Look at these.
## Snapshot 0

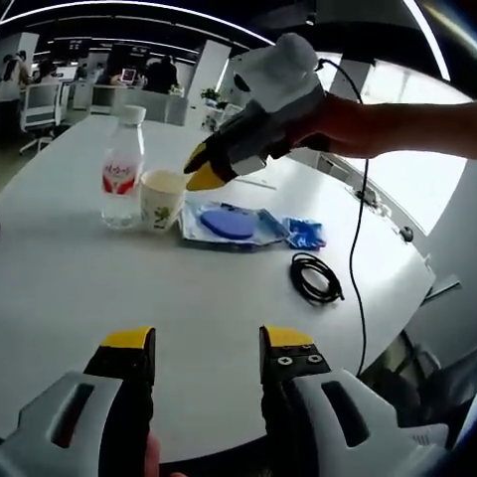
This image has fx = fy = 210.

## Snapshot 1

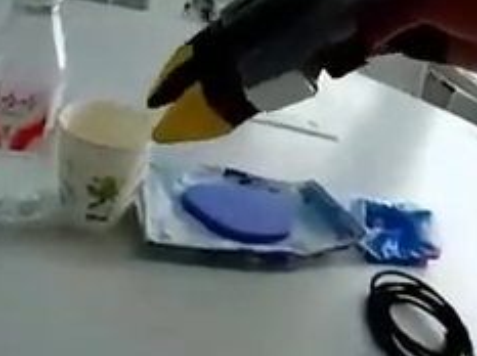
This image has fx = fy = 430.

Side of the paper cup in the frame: left.
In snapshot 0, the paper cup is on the left.
